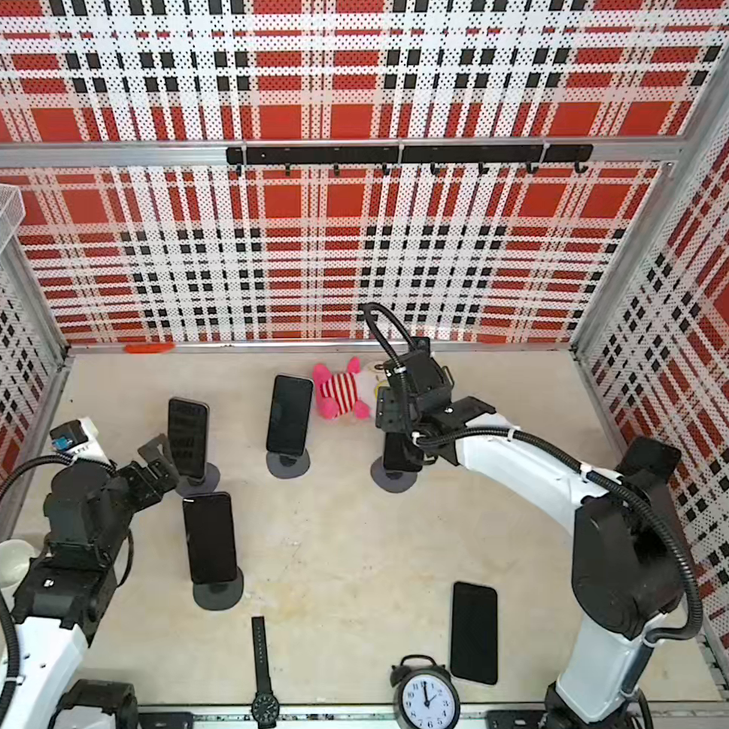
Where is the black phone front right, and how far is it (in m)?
(473, 656), 0.814 m
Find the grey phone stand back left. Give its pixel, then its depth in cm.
(209, 484), 101.3 cm
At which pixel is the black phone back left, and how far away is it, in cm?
(189, 420), 92.4 cm
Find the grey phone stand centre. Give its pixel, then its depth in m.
(394, 481), 1.018 m
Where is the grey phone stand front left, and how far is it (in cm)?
(208, 594), 88.3 cm
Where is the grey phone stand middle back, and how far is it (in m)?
(280, 465), 1.038 m
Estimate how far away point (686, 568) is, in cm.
43.5
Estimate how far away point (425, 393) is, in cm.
72.0
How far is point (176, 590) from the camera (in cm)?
89.0
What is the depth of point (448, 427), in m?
0.652
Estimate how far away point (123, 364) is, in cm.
123.5
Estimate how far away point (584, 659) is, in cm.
59.6
